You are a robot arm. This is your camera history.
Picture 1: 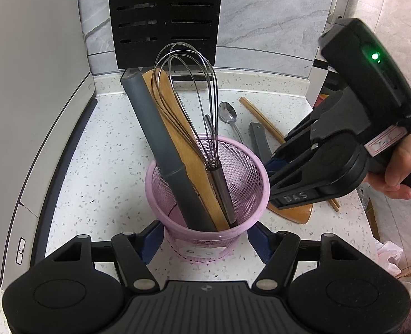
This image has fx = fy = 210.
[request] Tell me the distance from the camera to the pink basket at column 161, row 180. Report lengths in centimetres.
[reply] I'd say 15.7 centimetres.
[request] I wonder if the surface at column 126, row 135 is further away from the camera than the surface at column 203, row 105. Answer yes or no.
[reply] no
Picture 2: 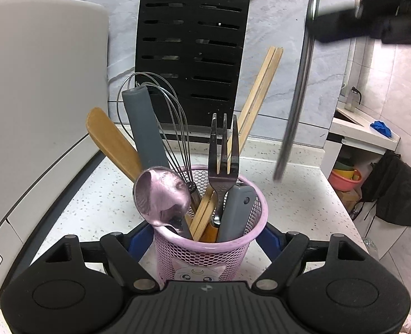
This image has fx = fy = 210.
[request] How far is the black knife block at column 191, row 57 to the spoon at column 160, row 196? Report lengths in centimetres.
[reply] 23.7 centimetres or so.
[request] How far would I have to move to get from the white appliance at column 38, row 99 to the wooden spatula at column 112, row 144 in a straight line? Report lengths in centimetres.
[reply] About 15.5 centimetres, straight-line.
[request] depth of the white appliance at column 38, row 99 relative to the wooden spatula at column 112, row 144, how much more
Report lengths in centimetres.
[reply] Roughly 5.7 centimetres farther from the camera.
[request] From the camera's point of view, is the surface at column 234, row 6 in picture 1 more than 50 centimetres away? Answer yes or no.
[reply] no
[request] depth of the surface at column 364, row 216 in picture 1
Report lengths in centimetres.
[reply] Depth: 23.5 centimetres.
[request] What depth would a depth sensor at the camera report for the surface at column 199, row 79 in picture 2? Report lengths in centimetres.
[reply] It's roughly 29.2 centimetres from the lens.
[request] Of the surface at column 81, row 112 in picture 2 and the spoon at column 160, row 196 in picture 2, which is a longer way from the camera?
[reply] The surface at column 81, row 112 in picture 2 lies farther out.
